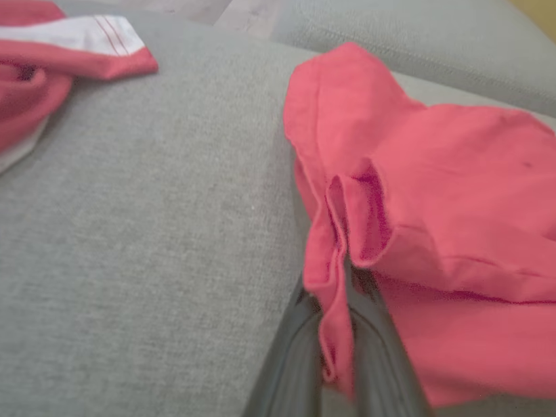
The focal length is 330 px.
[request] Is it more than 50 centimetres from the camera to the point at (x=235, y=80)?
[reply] no
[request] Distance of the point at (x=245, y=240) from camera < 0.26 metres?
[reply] yes
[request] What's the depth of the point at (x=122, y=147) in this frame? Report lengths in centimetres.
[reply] 16.5 centimetres
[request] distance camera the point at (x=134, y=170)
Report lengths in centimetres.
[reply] 15.6 centimetres
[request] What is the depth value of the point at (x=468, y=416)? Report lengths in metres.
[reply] 0.097 metres
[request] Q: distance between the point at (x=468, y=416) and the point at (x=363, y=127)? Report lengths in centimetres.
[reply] 13.4 centimetres
